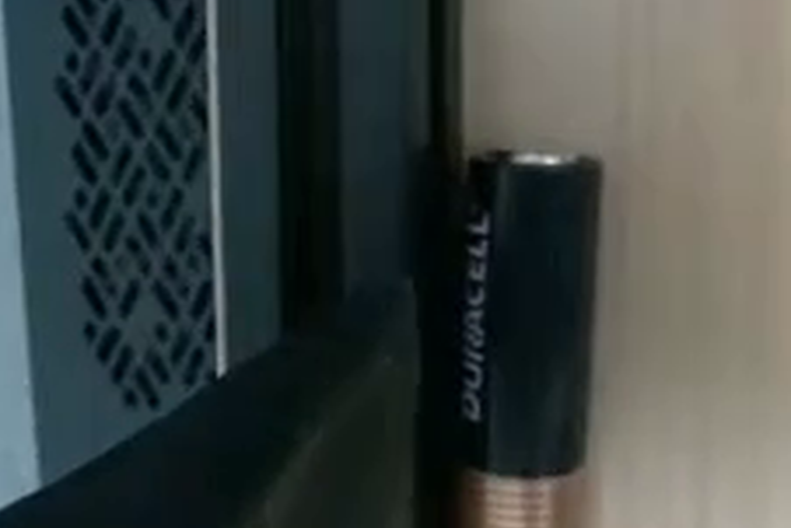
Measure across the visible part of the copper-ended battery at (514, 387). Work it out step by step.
True size ≈ 1.4 cm
Endpoints: (457, 385), (590, 390)
Apparent size = √((590 - 457)² + (390 - 385)²) = 133 px
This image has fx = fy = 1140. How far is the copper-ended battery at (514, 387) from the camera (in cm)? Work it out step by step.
Distance from the camera = focal length × true size / apparent size = 1140 × 1.4 / 133 = 12.0 cm
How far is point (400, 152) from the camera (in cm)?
10.9
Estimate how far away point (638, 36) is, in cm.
11.9
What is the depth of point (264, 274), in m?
0.11
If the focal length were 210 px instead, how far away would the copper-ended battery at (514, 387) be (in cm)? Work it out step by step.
Distance from the camera = focal length × true size / apparent size = 210 × 1.4 / 133 = 2.2 cm
